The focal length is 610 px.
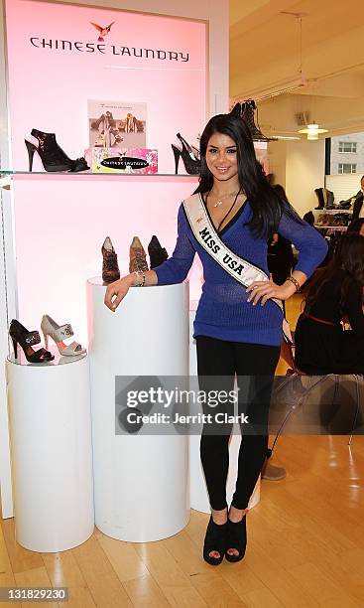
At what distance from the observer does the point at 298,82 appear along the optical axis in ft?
26.5

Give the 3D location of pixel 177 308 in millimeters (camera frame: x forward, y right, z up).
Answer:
(2521, -20, -18)

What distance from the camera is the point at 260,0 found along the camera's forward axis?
5.86 m

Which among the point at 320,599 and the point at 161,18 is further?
the point at 161,18

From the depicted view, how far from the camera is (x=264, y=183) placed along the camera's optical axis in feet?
7.56

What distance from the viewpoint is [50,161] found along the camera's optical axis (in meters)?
2.72

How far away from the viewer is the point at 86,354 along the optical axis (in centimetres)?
261

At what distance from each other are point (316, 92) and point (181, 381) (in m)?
8.95

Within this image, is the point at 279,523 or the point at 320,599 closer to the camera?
the point at 320,599

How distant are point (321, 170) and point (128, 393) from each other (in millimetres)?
12571

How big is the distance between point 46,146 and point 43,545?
1.72 metres

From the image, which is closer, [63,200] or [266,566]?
[266,566]

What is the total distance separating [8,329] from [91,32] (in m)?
1.44

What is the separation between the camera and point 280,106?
40.7ft

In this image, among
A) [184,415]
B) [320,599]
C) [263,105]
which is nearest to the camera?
[320,599]

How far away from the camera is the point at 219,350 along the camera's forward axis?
7.61 ft

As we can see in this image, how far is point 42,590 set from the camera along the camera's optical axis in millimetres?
2264

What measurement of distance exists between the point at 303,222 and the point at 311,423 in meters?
2.00

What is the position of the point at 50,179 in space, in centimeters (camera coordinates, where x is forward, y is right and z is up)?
(288, -62, 59)

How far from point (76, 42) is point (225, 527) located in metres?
2.25

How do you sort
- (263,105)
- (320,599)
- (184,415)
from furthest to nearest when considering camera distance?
1. (263,105)
2. (184,415)
3. (320,599)

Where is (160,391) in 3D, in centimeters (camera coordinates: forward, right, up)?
(257, -9, -37)

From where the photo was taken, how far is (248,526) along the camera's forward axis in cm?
272
